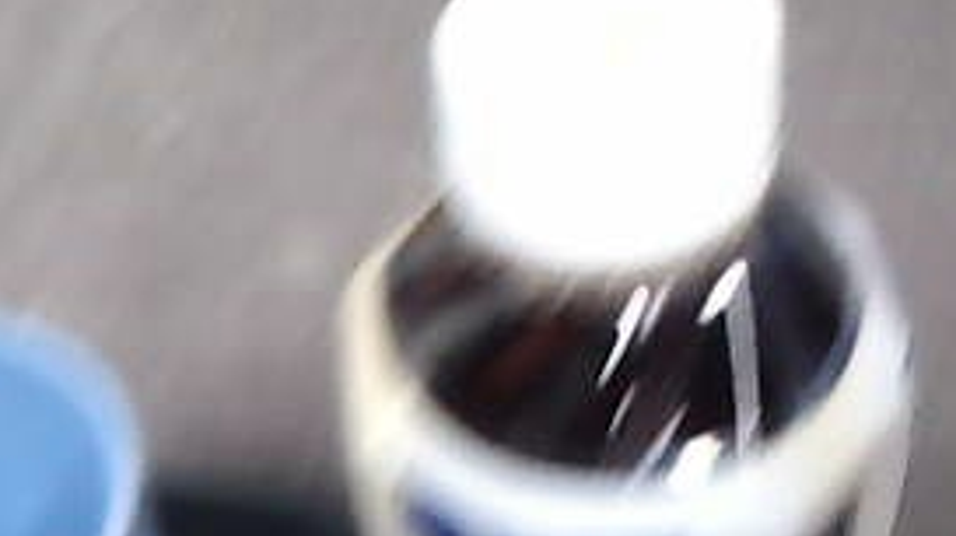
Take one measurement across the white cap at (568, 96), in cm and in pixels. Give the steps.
Real size: about 3.0 cm
Opposite edges: (435, 96), (779, 96)
Size in pixels = 779 - 435 = 344 px
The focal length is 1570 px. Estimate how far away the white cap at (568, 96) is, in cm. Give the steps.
Depth = focal length * real size / size in pixels = 1570 * 3.0 / 344 = 13.7 cm
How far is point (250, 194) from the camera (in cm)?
43.1
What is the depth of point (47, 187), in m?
0.446
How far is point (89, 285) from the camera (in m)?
0.419
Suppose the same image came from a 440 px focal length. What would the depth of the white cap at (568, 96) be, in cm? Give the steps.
Depth = focal length * real size / size in pixels = 440 * 3.0 / 344 = 3.8 cm
